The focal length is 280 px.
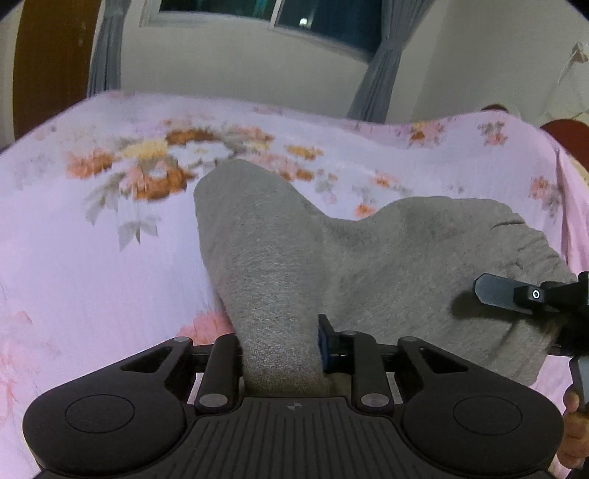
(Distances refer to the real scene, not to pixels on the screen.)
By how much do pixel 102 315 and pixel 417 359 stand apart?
0.249 metres

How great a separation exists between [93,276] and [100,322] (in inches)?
2.43

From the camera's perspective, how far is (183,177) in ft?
1.365

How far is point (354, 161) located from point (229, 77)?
4.429 ft

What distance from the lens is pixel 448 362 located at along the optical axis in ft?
0.252

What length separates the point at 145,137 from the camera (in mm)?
512

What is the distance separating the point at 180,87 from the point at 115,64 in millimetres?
508

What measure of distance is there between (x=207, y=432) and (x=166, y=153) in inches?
20.94

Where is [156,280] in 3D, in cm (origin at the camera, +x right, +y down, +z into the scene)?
(-14.1, 2.5, 25.3)

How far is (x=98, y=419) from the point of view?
0.142 feet

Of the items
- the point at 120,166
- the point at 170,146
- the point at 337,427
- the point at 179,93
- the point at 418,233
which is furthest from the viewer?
the point at 179,93

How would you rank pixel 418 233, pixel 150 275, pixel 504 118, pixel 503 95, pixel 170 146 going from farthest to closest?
pixel 503 95
pixel 504 118
pixel 170 146
pixel 150 275
pixel 418 233

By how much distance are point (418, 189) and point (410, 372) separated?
669 mm

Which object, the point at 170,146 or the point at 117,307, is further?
the point at 170,146

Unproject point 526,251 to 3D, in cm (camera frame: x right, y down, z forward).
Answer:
(18.7, -0.4, 16.5)

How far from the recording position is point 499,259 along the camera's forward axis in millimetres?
169

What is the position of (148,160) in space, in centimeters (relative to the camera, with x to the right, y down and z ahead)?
(-26.5, -17.0, 42.5)

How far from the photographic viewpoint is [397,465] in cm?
3.9

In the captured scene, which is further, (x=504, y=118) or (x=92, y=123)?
(x=504, y=118)

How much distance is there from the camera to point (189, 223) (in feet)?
1.094

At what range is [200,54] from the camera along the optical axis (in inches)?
52.89

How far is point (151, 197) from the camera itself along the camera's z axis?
35.6 centimetres

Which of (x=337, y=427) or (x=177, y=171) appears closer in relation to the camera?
(x=337, y=427)
